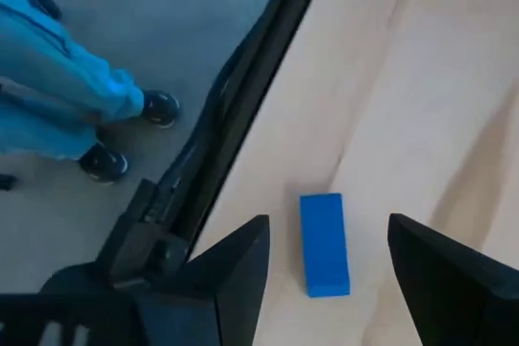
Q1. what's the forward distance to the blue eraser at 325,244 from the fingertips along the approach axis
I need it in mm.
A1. About 35 millimetres.

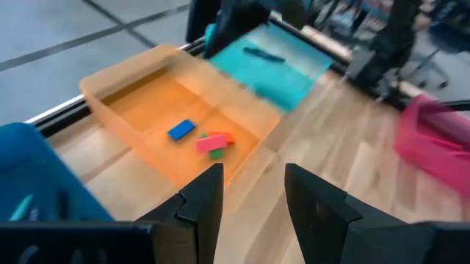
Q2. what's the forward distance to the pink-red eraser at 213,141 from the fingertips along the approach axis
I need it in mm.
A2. About 261 millimetres.

